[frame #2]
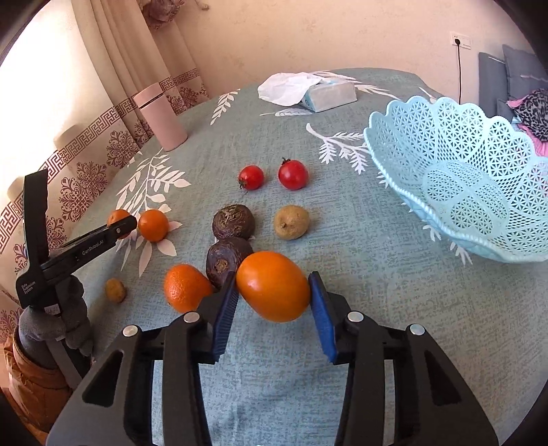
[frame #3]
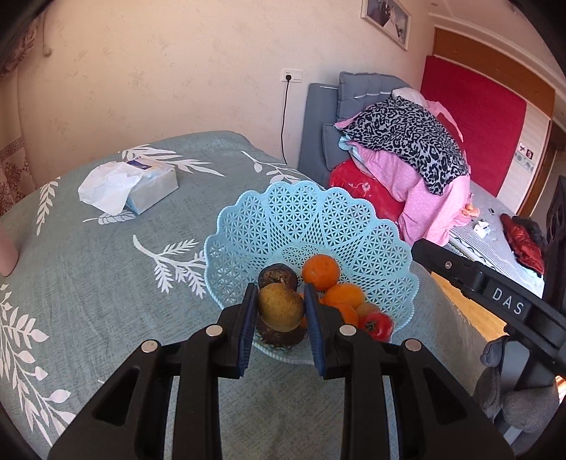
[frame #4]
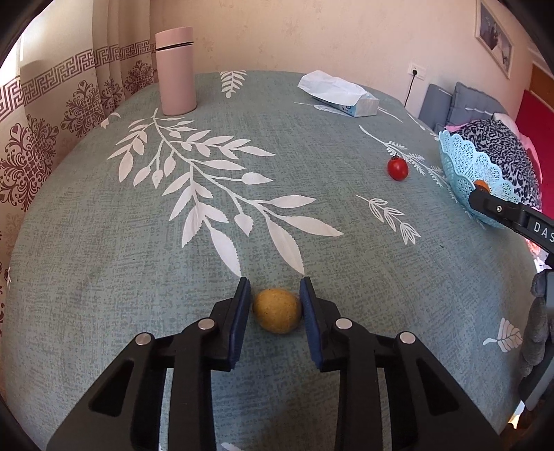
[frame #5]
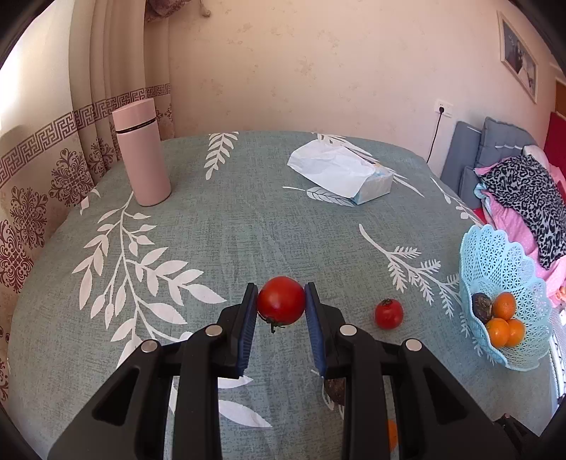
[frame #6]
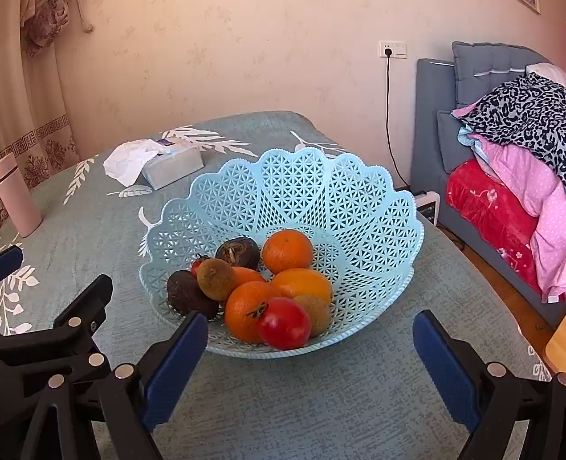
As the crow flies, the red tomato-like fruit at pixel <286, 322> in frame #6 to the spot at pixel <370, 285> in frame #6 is 3 inches.
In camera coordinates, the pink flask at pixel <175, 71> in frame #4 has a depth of 10 inches.
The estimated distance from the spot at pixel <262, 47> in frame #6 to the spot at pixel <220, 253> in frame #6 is 43 inches.
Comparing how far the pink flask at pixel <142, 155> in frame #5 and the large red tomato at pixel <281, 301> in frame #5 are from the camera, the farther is the pink flask.
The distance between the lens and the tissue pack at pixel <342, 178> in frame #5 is 12 inches.
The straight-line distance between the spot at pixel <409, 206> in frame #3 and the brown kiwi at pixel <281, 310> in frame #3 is 46 inches.
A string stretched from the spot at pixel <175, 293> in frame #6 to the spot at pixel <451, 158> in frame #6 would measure 56 inches.
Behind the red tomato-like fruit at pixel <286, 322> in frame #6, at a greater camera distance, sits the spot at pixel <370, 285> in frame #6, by 2 inches.
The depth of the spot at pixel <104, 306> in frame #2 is 7 inches.
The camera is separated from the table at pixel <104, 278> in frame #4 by 5 inches.
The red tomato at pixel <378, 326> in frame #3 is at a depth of 6 inches.
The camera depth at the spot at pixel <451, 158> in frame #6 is 47 inches.
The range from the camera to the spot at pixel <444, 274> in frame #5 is 9 inches.
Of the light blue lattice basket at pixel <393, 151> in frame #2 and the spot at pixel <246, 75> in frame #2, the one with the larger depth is the spot at pixel <246, 75> in frame #2.
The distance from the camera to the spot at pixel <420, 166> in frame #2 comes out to 7 inches.
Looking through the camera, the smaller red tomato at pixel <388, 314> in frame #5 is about 7 inches away.
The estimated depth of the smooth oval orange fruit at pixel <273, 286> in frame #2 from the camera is 4 inches.
